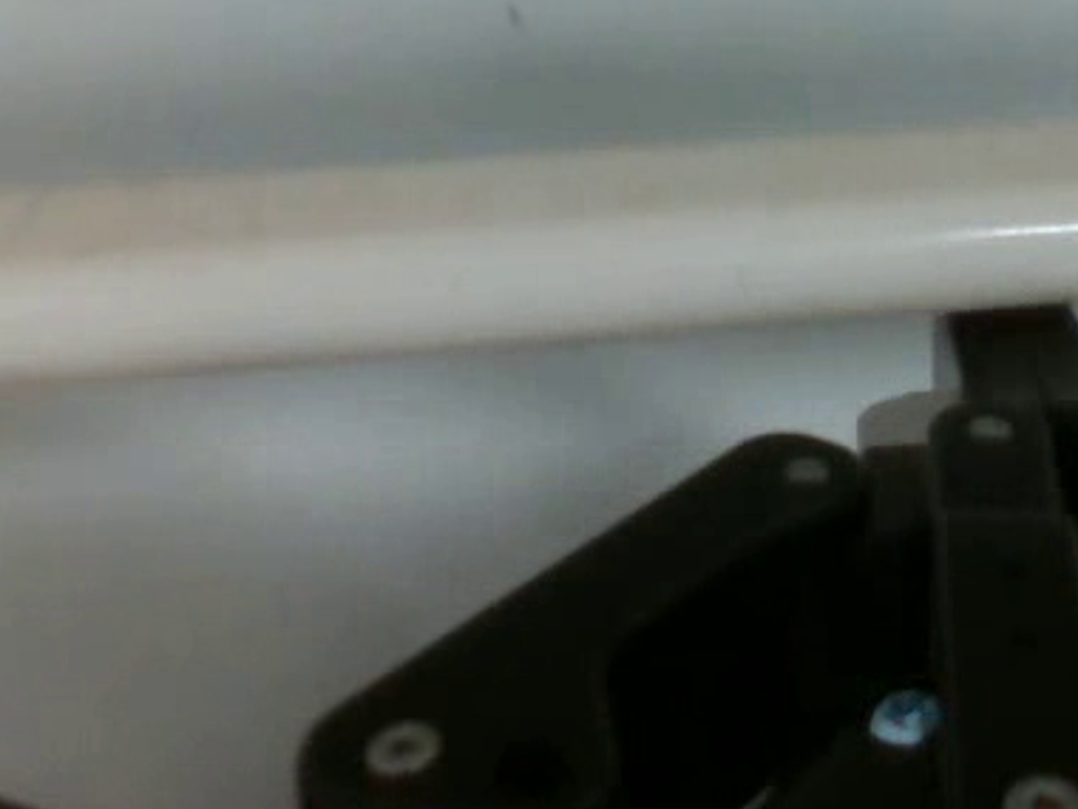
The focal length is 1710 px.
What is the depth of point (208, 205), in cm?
16.1
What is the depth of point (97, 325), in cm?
15.5
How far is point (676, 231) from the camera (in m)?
0.16
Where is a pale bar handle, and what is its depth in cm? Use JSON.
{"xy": [665, 245], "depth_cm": 16.1}
